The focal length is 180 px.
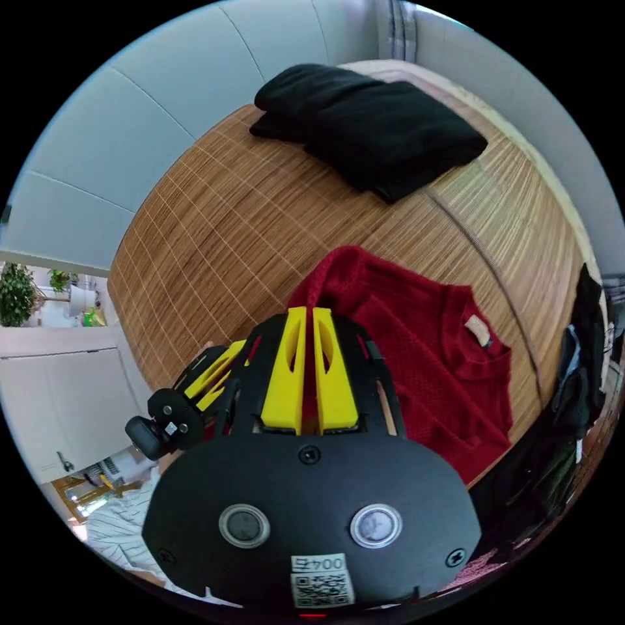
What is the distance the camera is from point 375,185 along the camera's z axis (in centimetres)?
22.5

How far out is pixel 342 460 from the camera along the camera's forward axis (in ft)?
0.143

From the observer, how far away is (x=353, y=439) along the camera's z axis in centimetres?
4.9
